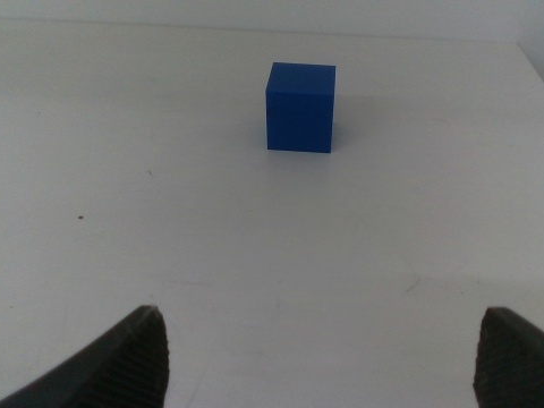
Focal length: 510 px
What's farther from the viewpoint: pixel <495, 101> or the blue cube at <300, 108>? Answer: Pixel <495, 101>
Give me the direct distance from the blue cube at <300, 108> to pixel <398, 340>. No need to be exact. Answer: 7 in
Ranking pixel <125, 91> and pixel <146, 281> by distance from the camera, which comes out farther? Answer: Pixel <125, 91>
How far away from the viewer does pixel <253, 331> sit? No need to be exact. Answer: 11 in
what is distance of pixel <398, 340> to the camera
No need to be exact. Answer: 11 in
